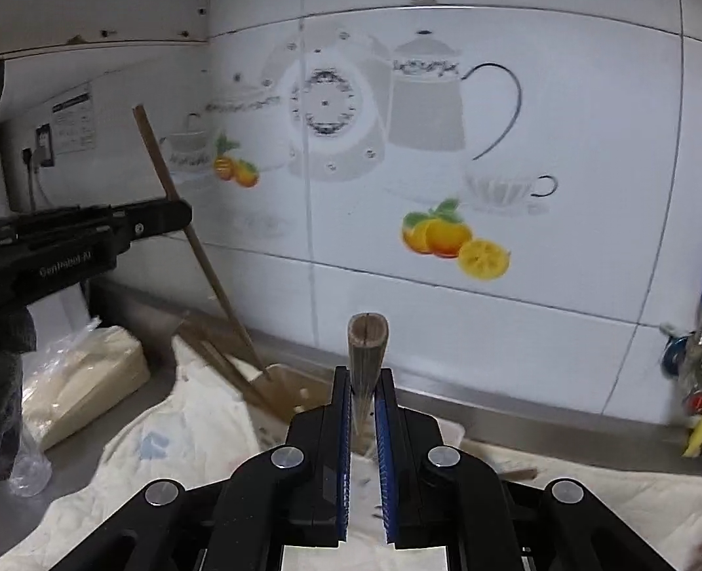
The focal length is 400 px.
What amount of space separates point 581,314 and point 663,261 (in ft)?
0.296

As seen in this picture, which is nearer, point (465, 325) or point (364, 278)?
point (465, 325)

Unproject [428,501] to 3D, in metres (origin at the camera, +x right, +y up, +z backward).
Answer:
(0.015, -0.042, -0.070)

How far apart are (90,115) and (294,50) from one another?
0.404 metres

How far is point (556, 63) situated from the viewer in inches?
9.58

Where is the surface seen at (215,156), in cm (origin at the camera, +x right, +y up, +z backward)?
(-15.4, 14.6, -42.4)

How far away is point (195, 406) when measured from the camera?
0.506 meters

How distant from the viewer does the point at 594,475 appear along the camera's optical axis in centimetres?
33.2

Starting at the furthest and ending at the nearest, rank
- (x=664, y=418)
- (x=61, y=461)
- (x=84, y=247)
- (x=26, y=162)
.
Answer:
(x=26, y=162) > (x=61, y=461) > (x=664, y=418) > (x=84, y=247)

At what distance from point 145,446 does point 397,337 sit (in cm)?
34.7

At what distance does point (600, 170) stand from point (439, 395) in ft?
0.858

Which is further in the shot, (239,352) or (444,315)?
(239,352)

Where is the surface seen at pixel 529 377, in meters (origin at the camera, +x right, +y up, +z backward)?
(0.176, -0.092, -0.365)

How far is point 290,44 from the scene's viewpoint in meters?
0.330

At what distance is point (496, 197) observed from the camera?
312mm

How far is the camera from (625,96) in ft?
0.747

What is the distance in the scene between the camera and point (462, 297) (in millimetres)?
364

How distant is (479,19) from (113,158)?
0.530 m

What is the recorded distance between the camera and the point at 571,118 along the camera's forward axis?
0.842 ft

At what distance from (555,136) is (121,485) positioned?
22.54 inches

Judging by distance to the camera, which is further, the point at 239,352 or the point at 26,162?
the point at 26,162

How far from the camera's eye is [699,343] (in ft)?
0.780

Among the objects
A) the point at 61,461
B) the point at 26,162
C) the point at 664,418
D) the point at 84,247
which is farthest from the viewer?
the point at 26,162
